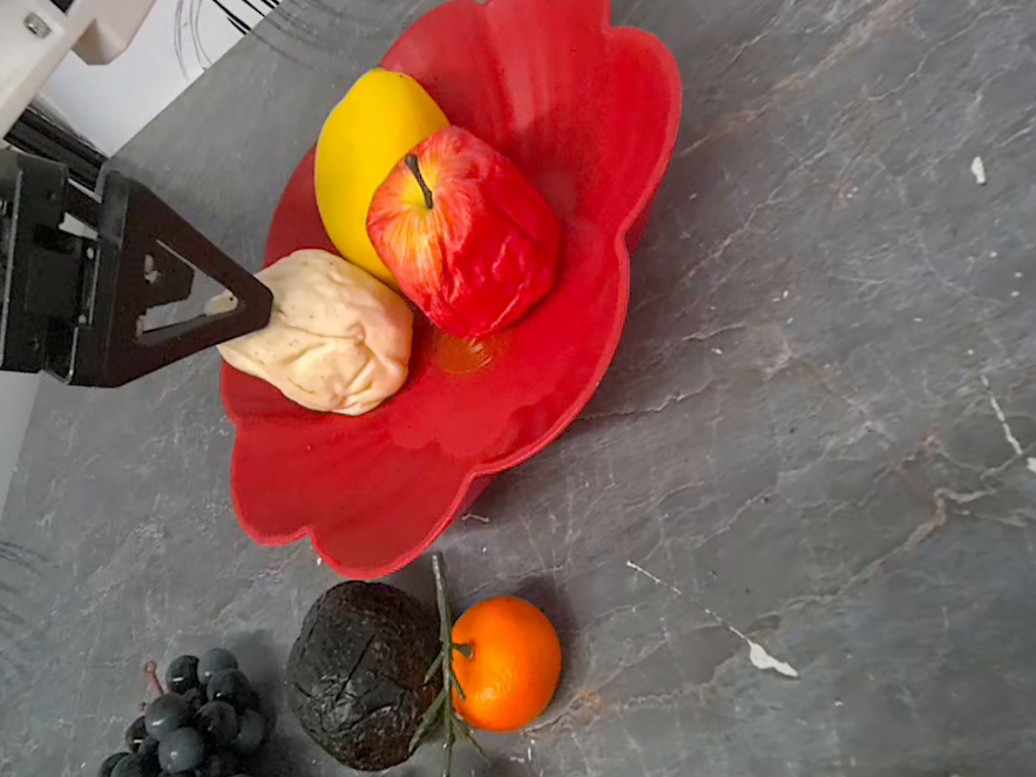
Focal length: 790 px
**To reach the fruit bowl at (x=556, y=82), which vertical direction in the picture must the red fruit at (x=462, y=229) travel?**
Up.

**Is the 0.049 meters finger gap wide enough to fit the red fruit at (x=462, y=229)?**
No.

